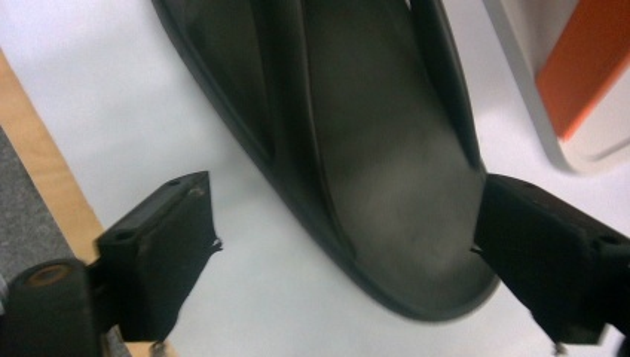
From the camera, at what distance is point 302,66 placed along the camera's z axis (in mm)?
129

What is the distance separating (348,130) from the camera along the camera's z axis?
16.7 centimetres

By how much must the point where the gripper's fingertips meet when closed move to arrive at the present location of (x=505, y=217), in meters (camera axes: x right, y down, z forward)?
(0.041, 0.004, -0.026)

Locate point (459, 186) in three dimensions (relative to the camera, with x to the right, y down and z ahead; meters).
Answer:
(0.079, 0.005, 0.172)

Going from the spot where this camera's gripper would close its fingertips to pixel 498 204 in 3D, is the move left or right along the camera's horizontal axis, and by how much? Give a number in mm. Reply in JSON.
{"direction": "right", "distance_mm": 41}

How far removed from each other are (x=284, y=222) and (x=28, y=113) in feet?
0.543

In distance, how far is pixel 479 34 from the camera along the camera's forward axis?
189mm

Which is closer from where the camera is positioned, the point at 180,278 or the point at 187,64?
the point at 180,278

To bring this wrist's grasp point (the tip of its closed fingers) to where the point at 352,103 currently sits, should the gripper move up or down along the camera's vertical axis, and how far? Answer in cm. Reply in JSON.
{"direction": "up", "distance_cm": 4.5}

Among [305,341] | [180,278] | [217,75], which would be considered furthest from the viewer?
[305,341]

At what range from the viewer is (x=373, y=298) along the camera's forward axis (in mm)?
176

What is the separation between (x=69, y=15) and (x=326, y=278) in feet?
0.661

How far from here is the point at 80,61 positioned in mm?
172

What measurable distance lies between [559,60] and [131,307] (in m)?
0.206

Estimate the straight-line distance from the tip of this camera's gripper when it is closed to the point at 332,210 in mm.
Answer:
39

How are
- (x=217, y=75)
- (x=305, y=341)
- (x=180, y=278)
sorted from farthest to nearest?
(x=305, y=341) → (x=217, y=75) → (x=180, y=278)

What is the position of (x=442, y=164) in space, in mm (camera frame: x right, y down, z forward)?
(69, -7, 171)

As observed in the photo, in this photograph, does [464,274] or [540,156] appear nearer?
[464,274]

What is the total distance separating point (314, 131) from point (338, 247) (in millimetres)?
61

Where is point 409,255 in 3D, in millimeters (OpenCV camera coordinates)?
(51, 41, 170)

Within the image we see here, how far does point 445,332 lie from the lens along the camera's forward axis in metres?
0.197

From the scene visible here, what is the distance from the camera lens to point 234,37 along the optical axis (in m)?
0.162

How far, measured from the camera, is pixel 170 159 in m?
0.179

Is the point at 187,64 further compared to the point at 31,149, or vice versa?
the point at 31,149

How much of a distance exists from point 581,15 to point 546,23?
0.043 metres

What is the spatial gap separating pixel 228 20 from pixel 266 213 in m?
0.104

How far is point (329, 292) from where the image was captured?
0.190 metres
